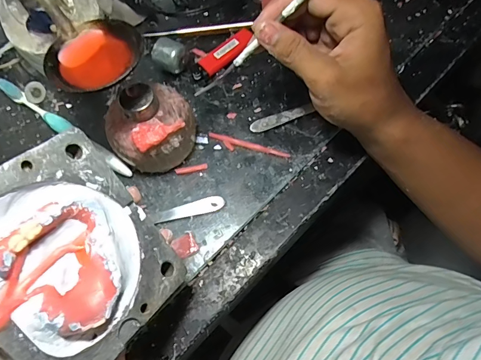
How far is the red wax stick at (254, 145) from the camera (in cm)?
35.0
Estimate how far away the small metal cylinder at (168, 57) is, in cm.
39.1
